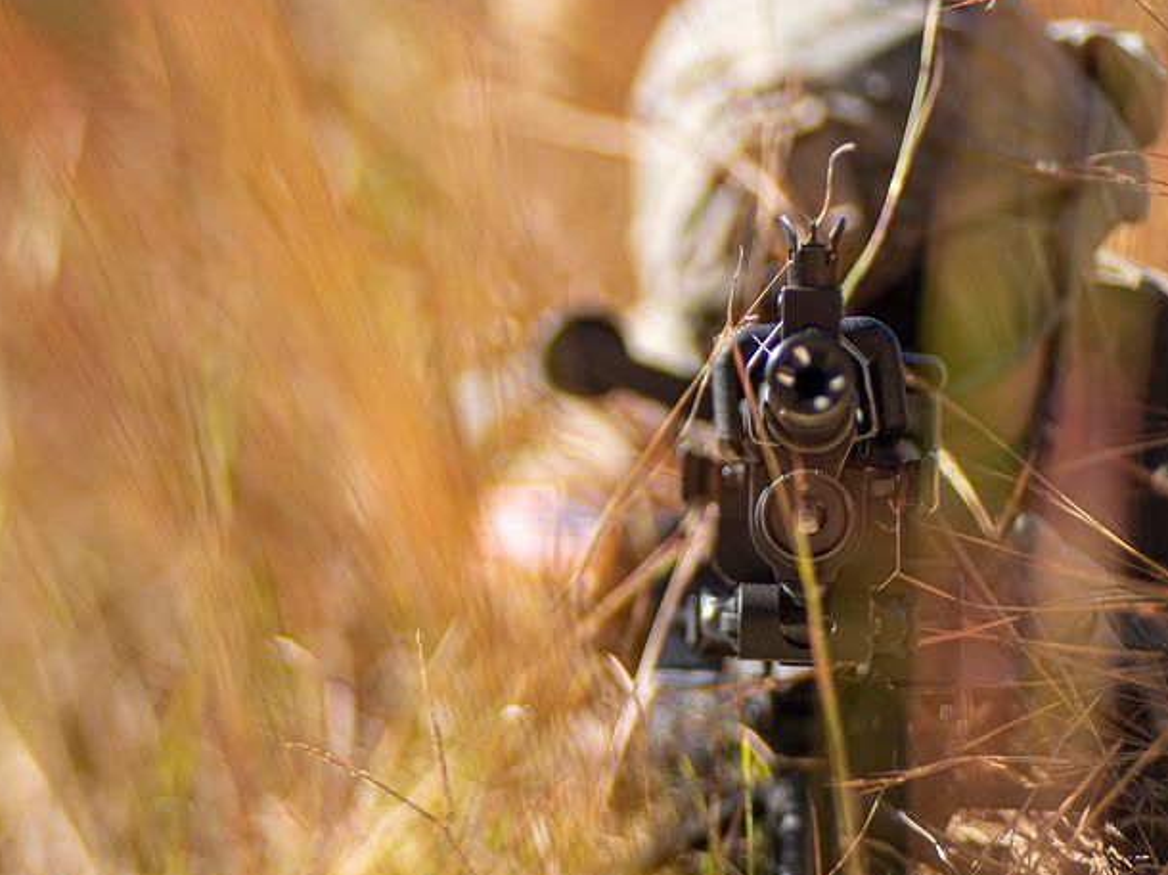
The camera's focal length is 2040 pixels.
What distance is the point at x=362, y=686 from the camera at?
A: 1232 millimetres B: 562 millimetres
A: 1232 millimetres

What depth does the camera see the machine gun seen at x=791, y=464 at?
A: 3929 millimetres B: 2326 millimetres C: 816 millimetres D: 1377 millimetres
C: 816 millimetres

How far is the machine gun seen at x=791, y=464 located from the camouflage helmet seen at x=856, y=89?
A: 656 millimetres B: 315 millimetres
B: 315 millimetres

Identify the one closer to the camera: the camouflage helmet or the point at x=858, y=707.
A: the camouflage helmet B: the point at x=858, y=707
B: the point at x=858, y=707

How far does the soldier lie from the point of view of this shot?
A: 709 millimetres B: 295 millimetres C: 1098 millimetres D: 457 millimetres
C: 1098 millimetres

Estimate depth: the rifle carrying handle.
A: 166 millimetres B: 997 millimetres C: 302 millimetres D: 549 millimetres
B: 997 millimetres

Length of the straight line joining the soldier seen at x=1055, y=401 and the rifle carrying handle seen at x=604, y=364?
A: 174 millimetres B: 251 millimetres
B: 251 millimetres

